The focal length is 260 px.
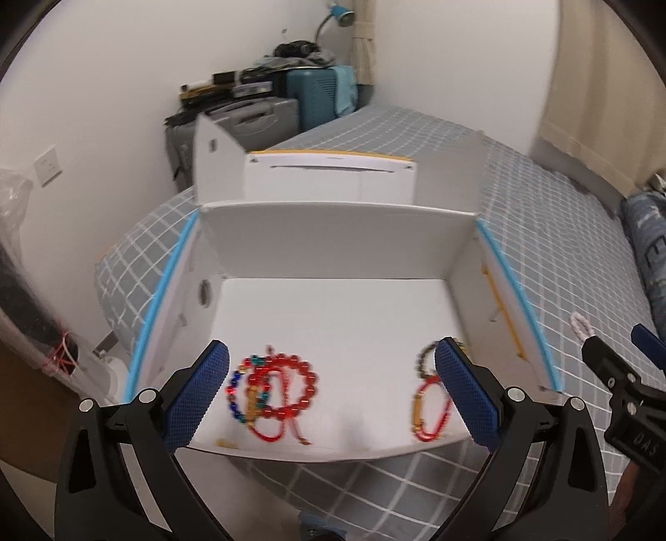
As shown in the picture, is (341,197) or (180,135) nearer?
(341,197)

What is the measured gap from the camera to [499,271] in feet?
0.761

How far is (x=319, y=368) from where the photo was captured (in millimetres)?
265

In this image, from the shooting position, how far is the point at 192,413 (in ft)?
0.231

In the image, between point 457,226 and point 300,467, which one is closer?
point 300,467

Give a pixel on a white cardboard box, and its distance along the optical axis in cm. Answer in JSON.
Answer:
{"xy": [333, 246], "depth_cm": 30.5}

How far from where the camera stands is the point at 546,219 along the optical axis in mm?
570

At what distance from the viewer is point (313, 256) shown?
1.039ft

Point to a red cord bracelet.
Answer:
[429, 395]

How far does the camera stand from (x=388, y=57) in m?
0.889

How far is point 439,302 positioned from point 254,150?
0.730 m

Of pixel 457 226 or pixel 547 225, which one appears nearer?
pixel 457 226

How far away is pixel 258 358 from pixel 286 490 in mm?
146

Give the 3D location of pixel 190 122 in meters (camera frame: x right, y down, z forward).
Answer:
(-0.430, -0.460, 0.591)

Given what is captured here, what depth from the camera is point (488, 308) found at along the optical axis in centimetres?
25.1

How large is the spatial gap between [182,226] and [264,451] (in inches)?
15.28

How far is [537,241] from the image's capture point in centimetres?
48.3

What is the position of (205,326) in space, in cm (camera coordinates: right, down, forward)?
(-14.7, 6.2, 26.7)

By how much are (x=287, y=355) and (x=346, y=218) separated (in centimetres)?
16.5

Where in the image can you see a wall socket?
[48, 167]
